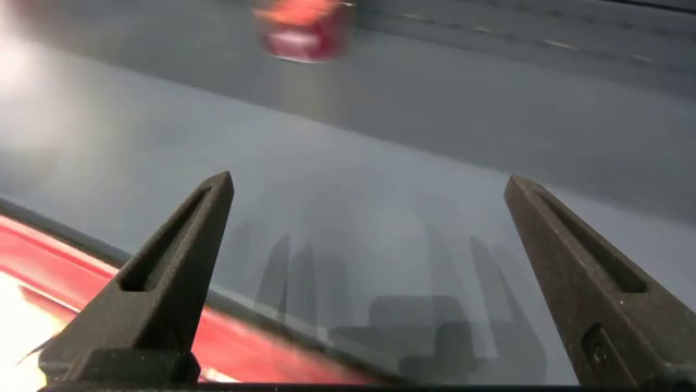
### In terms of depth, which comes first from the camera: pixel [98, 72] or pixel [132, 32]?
I'd say pixel [98, 72].

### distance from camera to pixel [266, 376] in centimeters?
Pixel [266, 376] sits about 15.8 centimetres away.

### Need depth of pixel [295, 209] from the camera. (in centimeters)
That's 21.8 centimetres.

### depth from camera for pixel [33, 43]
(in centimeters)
It's roughly 32.9 centimetres from the lens.

